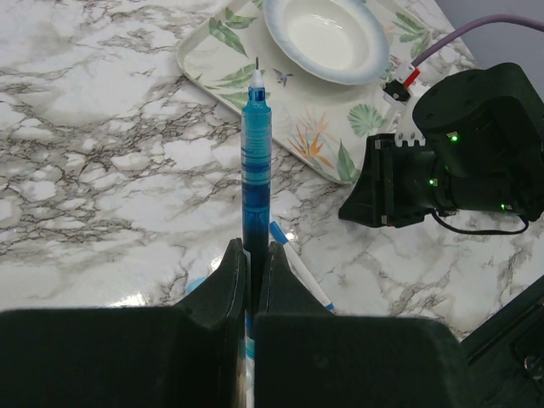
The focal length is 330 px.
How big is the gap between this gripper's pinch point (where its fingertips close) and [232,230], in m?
0.242

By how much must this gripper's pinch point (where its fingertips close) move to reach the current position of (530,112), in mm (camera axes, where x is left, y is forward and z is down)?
(-175, 68, -82)

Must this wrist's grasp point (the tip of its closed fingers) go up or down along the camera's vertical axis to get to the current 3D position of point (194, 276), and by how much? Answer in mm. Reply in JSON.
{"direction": "down", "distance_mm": 54}

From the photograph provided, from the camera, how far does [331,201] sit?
44.7 centimetres

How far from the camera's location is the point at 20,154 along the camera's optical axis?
0.342m

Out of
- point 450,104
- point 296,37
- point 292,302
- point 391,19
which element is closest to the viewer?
point 292,302

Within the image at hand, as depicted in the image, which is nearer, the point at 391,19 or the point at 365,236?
the point at 365,236

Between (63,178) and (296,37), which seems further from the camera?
(296,37)

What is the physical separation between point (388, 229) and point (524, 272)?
25.2cm

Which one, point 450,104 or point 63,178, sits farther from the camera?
point 63,178

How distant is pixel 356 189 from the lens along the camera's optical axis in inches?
15.62

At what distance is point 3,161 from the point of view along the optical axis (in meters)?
0.334

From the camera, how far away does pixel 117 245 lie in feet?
1.119

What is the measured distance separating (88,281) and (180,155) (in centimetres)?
17.0

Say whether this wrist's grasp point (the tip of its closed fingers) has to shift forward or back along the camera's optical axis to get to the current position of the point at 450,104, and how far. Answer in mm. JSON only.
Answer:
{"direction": "forward", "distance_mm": 89}

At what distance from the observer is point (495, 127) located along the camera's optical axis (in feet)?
0.752

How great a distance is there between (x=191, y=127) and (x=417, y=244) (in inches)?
13.63

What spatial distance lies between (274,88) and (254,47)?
0.249ft

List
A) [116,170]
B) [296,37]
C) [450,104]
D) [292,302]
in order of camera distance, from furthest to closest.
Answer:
[296,37] > [116,170] > [450,104] > [292,302]

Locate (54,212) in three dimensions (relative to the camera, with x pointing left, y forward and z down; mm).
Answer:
(221, 333, 4)

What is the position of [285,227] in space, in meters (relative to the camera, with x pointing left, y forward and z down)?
(-0.013, 0.410, 0.024)

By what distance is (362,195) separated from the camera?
393 mm

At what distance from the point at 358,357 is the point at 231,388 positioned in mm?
46

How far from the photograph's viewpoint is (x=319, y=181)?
0.452m

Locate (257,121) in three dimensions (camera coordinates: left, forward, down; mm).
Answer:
(5, 100, -26)

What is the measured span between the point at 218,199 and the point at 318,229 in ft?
0.430

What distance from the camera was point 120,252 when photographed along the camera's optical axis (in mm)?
340
